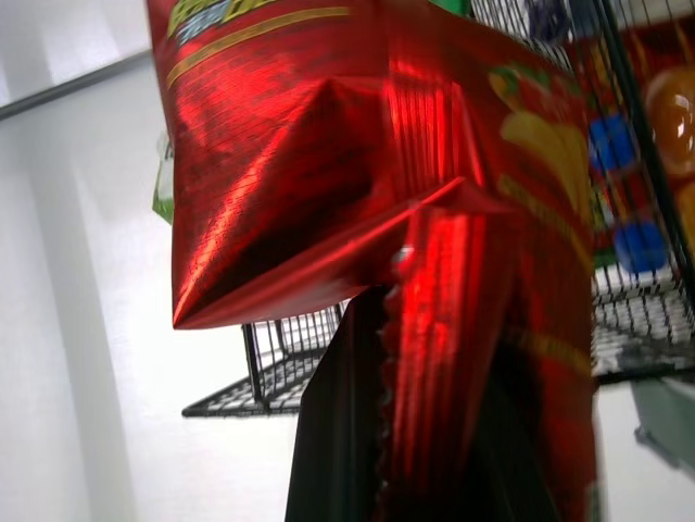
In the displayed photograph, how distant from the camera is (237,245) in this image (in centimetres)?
7.5

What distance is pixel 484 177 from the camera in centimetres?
7.7

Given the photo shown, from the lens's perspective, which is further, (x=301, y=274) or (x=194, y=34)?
(x=194, y=34)

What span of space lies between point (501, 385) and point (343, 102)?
57mm

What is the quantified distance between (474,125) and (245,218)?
4.5 centimetres

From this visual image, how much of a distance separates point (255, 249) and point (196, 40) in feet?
0.199

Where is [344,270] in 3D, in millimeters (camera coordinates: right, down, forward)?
(0, 1, 68)

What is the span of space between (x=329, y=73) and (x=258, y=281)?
0.138 feet

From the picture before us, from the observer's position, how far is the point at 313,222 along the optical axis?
0.255 feet

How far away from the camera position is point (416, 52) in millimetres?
88

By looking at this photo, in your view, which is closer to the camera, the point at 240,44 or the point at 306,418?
the point at 306,418

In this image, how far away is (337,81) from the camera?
0.080m

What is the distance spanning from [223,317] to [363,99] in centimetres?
4.7

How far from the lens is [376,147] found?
79 mm

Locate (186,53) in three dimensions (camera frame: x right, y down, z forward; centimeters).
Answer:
(-3.8, -5.0, 10.1)

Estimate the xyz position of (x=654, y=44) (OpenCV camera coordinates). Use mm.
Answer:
(199, -143, 276)

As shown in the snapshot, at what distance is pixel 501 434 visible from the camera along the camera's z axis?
0.207 ft

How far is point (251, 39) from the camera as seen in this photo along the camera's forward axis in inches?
3.71

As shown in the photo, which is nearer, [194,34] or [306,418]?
[306,418]

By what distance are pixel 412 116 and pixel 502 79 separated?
36 millimetres

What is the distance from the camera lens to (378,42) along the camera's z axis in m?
0.088
